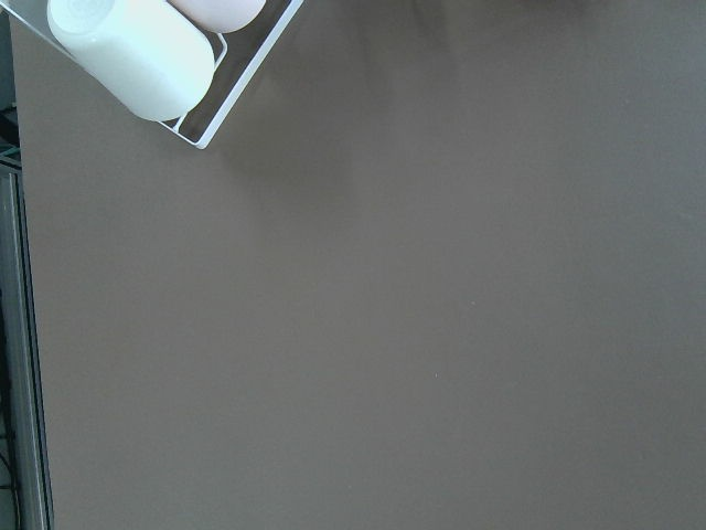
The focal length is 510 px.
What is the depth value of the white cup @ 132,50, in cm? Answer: 30.6cm
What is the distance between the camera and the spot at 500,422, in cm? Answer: 40.5cm
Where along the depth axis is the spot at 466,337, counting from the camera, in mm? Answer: 411mm
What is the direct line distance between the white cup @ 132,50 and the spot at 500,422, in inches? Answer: 14.4in
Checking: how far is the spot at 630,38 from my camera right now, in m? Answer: 0.410m
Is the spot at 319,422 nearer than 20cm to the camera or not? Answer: nope
